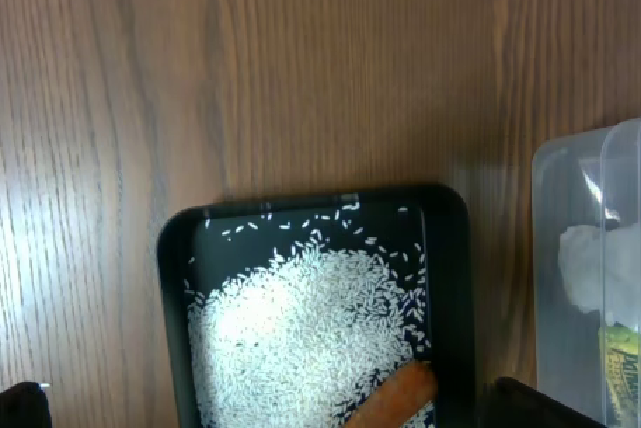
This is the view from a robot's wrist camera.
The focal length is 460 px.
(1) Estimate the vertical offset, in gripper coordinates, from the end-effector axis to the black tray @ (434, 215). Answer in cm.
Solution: Down: 4 cm.
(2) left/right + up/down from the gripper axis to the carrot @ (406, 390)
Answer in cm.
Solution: Right: 10 cm, down: 15 cm.
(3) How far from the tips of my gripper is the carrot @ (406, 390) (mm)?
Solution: 235 mm.
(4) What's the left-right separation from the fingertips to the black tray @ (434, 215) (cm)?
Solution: Right: 12 cm.
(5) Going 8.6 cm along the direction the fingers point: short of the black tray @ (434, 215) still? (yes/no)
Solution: Yes.
